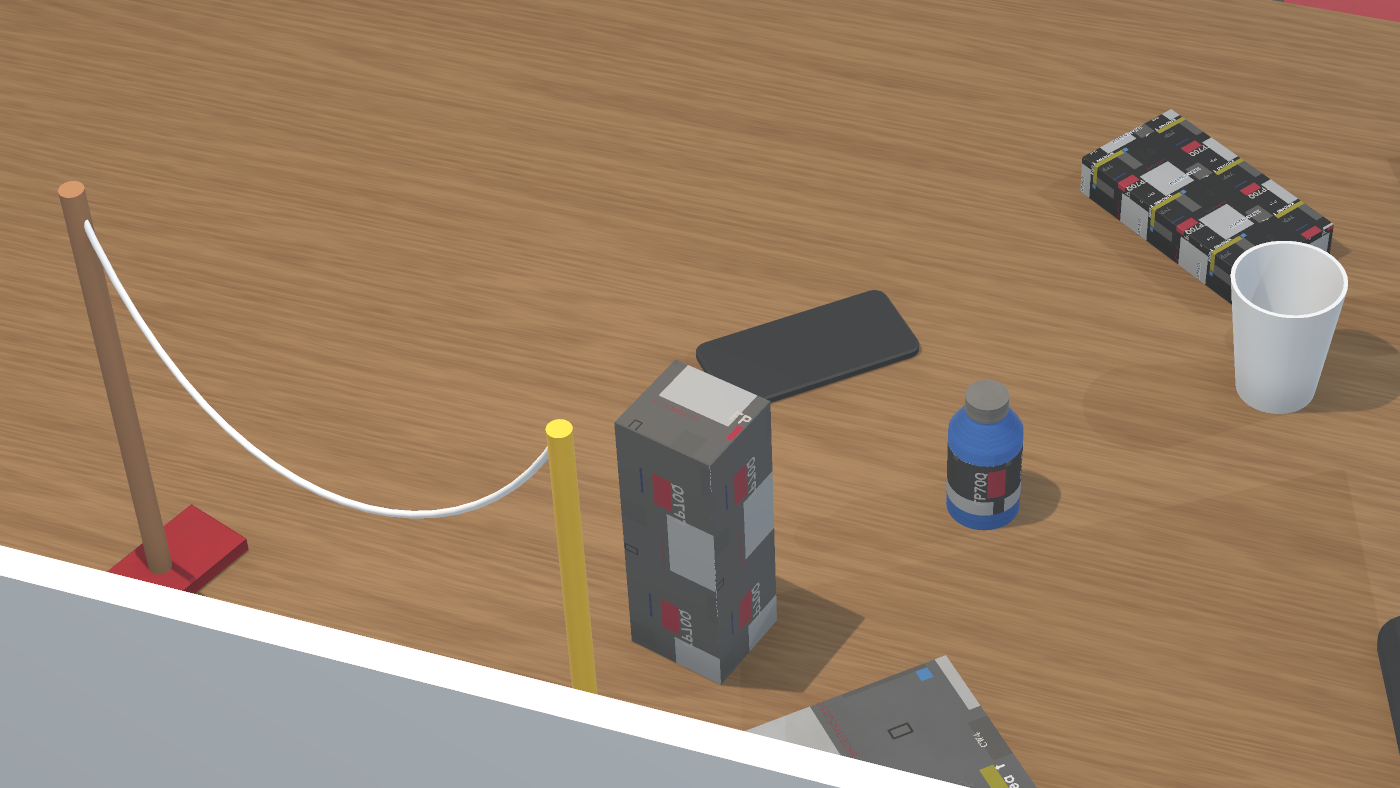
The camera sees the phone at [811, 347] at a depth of two hundred twenty-five centimetres.
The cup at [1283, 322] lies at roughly two hundred twelve centimetres from the camera.
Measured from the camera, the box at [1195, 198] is two hundred thirty-one centimetres away.
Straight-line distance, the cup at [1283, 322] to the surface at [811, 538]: thirty-six centimetres.
